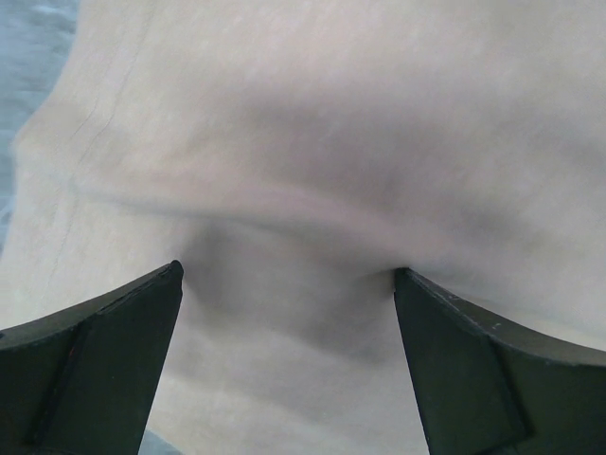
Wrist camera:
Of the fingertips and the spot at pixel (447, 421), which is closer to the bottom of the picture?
The spot at pixel (447, 421).

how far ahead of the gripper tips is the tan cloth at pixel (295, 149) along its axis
~1.1 inches.

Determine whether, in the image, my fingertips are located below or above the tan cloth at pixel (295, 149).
Below.

